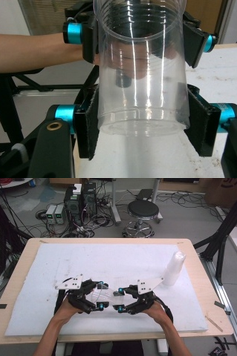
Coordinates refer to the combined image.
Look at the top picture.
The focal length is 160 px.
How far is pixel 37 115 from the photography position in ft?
4.21

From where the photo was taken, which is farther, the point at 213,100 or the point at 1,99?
the point at 1,99

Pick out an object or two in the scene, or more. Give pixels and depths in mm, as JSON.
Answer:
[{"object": "cup", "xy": [140, 92], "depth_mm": 77}]

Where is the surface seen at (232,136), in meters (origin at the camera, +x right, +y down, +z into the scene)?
(0.046, 0.019, 0.063)

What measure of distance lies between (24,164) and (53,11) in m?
2.62

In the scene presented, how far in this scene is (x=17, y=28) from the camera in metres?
2.34

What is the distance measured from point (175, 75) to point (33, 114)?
4.658ft

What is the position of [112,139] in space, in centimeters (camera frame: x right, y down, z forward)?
(-0.9, 7.5, 23.8)

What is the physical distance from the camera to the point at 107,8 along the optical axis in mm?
90

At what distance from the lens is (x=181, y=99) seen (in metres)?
0.08

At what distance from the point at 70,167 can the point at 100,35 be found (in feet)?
0.26

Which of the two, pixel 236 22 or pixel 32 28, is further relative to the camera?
pixel 32 28

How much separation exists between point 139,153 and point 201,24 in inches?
72.99

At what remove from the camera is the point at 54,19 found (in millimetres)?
2332

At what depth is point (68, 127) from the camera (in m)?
0.07

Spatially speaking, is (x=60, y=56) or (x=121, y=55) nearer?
(x=121, y=55)

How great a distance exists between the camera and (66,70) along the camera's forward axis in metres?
1.95

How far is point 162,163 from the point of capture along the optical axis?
0.20 m
